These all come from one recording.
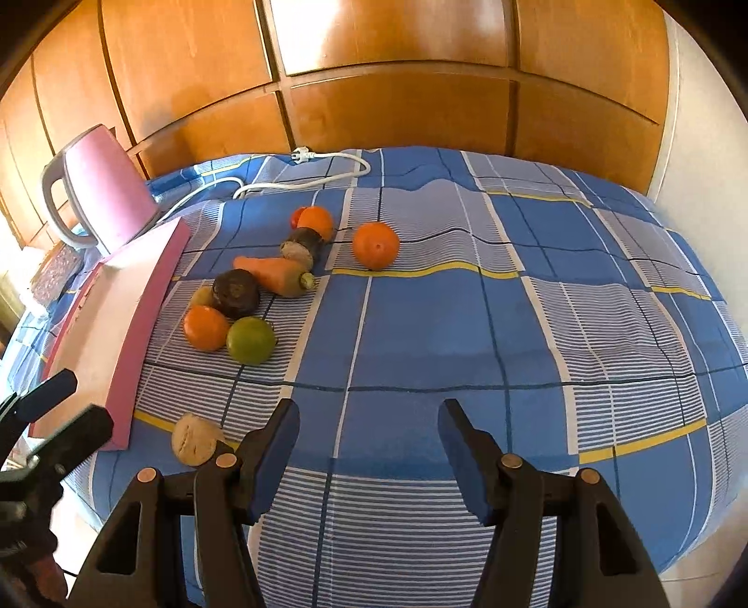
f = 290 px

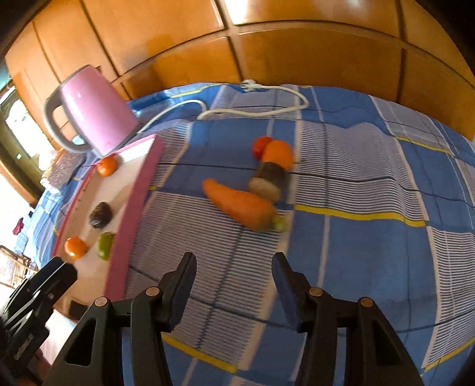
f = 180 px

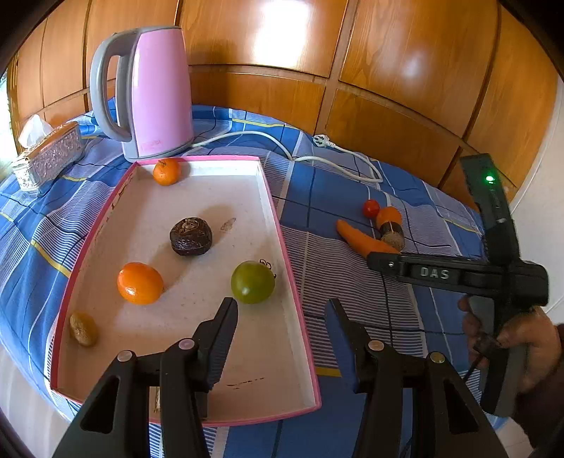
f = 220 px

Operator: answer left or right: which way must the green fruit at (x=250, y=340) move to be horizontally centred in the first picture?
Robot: right
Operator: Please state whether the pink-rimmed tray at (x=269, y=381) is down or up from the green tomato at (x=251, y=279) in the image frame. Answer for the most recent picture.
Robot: down
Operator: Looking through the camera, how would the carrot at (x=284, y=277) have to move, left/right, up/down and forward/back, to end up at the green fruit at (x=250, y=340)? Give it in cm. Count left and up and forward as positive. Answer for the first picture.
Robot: +1.1, -4.6, -3.7
